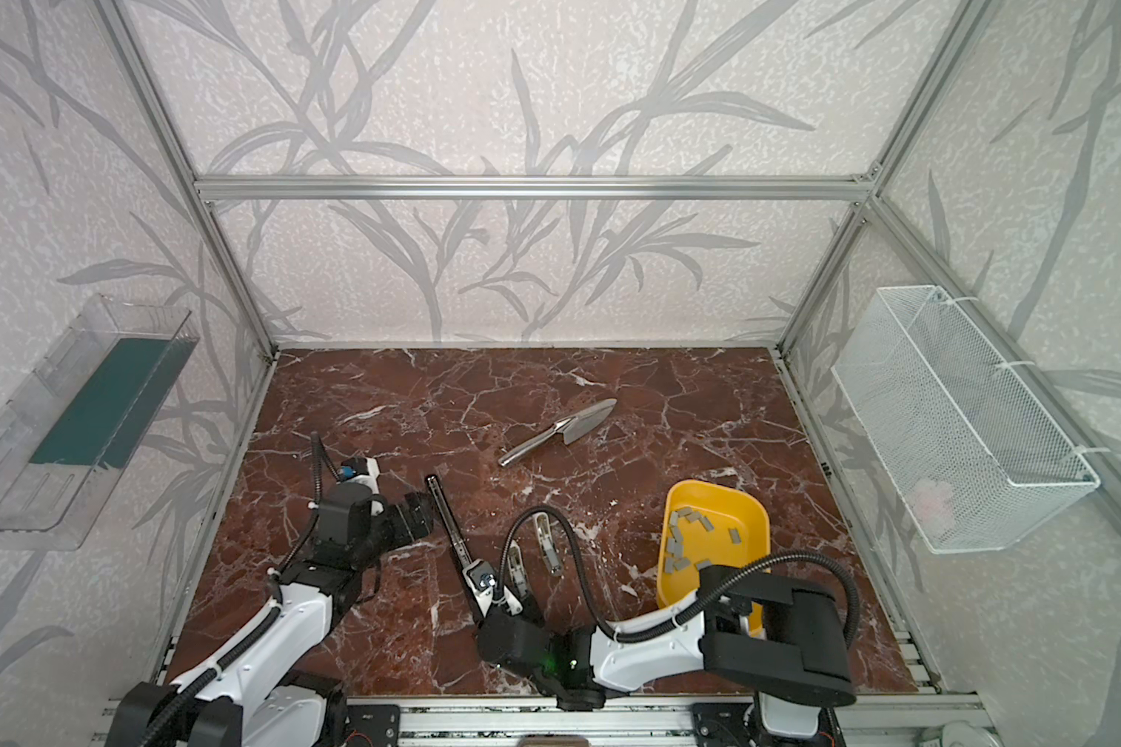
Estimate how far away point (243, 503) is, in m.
0.99
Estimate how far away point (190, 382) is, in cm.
99.4
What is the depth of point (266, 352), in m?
1.25
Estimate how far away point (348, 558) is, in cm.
67.2
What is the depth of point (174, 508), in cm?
94.2
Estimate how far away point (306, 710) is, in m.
0.62
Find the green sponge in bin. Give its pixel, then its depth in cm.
(116, 414), 64.2 cm
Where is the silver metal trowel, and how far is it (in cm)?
(573, 426), 108.1 cm
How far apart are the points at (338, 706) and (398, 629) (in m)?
0.19
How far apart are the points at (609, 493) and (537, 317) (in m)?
0.44
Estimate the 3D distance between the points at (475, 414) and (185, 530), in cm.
56.7
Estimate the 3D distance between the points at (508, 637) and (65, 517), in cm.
48.3
